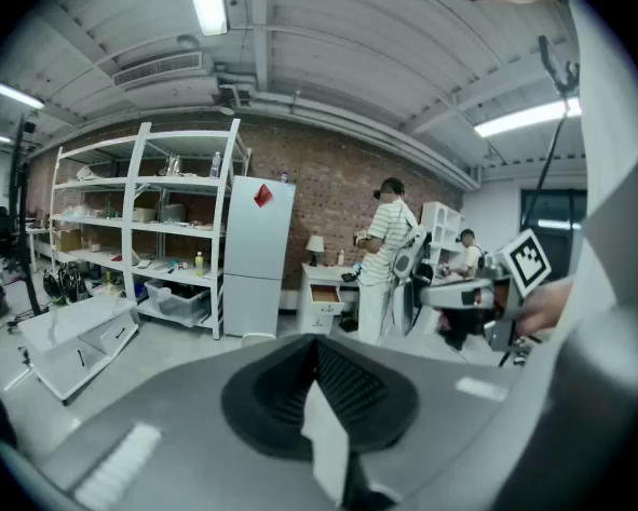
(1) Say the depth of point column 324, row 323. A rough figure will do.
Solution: 1.7 m
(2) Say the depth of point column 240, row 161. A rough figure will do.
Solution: 1.6 m
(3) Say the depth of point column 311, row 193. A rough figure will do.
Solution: 2.0 m
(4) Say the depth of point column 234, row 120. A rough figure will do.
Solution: 1.0 m
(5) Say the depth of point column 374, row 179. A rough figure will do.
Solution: 2.2 m
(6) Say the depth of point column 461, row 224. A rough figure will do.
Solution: 2.5 m
